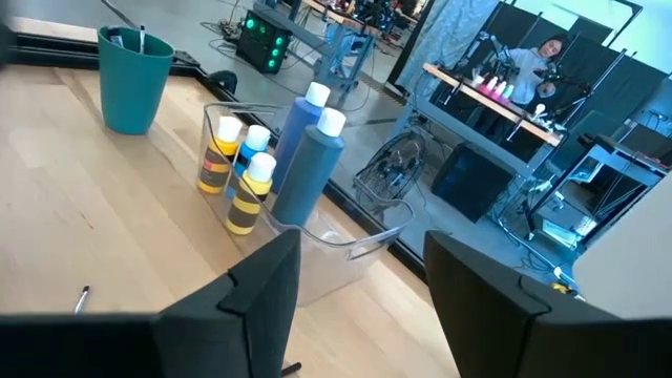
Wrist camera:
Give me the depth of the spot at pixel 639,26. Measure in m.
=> ~2.983 m.
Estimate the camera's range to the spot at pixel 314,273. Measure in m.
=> ~0.343 m.
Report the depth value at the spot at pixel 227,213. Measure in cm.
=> ~42.2 cm.
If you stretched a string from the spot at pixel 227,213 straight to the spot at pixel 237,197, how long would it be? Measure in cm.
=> ~5.1 cm.
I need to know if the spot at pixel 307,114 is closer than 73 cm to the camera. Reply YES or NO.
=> YES.
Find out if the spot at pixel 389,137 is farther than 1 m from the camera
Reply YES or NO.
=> YES.
